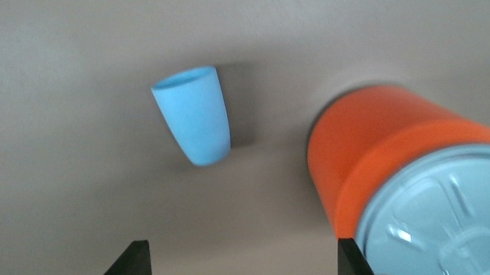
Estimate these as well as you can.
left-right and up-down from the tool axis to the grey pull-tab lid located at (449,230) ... 0.15 m to the right / 0.03 m down.
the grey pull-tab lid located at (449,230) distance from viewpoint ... 0.25 m.
